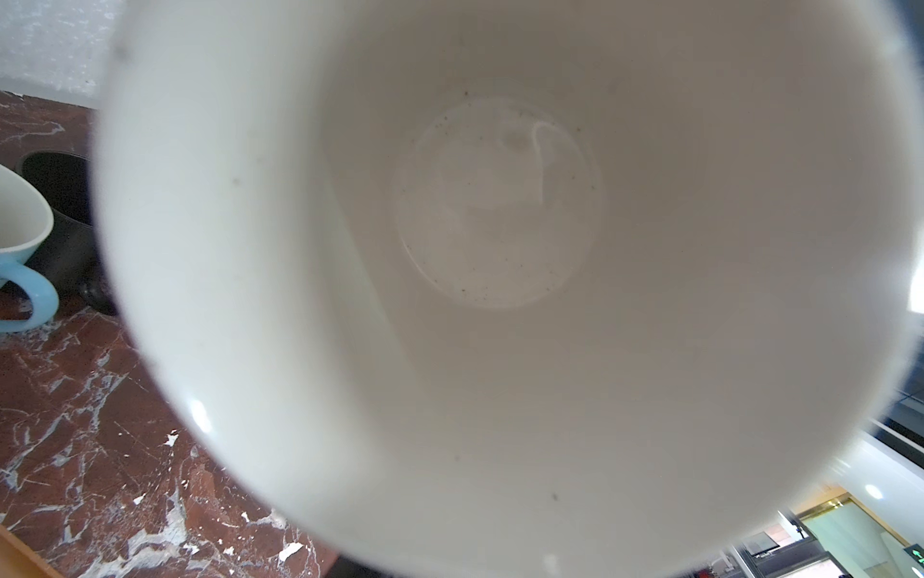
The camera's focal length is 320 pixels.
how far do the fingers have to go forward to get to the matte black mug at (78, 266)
about 20.0 cm
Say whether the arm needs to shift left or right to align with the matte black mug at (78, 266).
left
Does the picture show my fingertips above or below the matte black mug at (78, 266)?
below
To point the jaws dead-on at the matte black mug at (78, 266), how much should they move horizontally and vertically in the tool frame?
left 32.6 cm and down 2.1 cm
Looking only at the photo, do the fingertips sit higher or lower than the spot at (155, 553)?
higher
